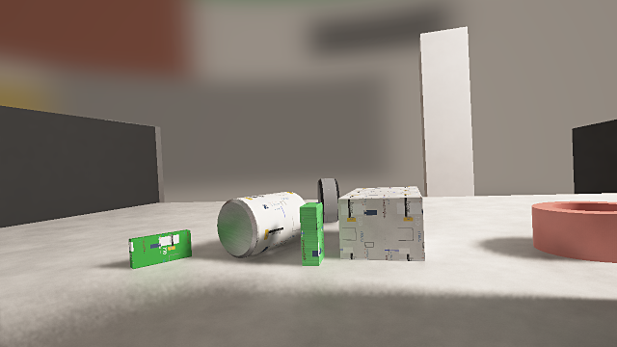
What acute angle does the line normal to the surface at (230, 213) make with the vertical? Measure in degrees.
90
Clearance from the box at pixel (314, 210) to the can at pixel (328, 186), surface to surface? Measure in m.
0.206
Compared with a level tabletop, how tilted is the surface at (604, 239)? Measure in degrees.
90
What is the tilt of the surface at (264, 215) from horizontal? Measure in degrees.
65
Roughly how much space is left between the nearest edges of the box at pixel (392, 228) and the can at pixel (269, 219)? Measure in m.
0.056
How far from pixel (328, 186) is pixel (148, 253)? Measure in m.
0.326
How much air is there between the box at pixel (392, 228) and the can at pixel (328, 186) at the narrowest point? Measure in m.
0.074
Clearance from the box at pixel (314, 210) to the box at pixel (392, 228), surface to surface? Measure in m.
0.020
